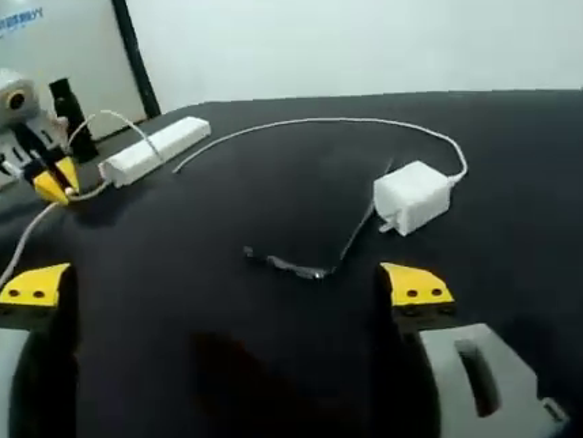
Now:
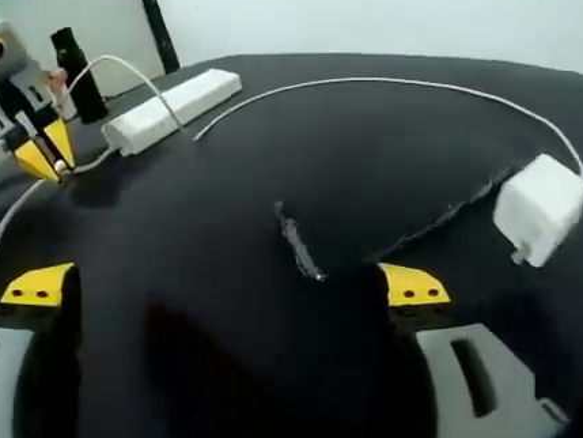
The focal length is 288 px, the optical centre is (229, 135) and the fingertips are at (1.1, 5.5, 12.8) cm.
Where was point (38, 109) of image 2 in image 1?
[50, 148]
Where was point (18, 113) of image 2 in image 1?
[32, 151]
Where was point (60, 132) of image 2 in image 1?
[68, 166]
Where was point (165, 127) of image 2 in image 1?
[150, 163]
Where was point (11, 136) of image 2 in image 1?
[29, 168]
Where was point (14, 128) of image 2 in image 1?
[31, 162]
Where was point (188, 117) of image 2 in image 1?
[168, 156]
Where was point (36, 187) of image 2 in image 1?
[48, 209]
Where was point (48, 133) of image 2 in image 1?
[59, 167]
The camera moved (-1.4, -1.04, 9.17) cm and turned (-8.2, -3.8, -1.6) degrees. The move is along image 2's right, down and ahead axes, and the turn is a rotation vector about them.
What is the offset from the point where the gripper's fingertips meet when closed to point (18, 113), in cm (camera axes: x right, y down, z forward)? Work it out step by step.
Match in image 1: (32, 151)
Lens distortion: too large to triangulate
Depth ~ 22.1 cm
Right of the camera ~ -20.3 cm
Down from the camera ~ -2.1 cm
Offset = (right, down, depth) - fingertips = (-20.3, -2.1, 22.1) - (1.1, 5.5, 12.8) = (-21.4, -7.6, 9.3) cm
Between the fingers? no
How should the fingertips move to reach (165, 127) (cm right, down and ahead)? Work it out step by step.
Match in image 1: (150, 163)
Lens distortion: small
With the camera's turn undone = (150, 163) rotated by (8.2, 3.8, 1.6) degrees = (170, 120)
Shift in y = 120 - 127 = -7 px, too small to triangulate
Depth ~ 35.2 cm
Right of the camera ~ -8.1 cm
Down from the camera ~ -1.0 cm
Offset = (right, down, depth) - fingertips = (-8.1, -1.0, 35.2) - (1.1, 5.5, 12.8) = (-9.2, -6.5, 22.4) cm
Between the fingers? no
